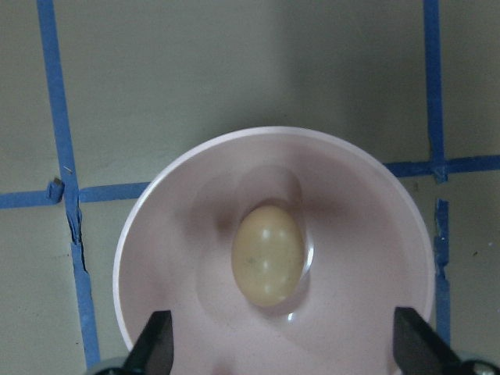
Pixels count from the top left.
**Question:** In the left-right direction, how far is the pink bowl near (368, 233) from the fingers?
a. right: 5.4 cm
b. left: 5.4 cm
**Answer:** a. right: 5.4 cm

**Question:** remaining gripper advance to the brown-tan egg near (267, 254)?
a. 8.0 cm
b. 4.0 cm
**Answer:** b. 4.0 cm

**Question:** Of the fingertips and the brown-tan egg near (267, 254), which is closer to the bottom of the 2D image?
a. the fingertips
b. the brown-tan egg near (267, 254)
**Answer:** a. the fingertips

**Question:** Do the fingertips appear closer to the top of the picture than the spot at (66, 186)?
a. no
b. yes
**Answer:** a. no

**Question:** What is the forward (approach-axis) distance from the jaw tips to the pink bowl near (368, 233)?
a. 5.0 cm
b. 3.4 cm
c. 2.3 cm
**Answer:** a. 5.0 cm

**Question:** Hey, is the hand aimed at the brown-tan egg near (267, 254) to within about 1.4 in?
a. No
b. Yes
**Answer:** b. Yes

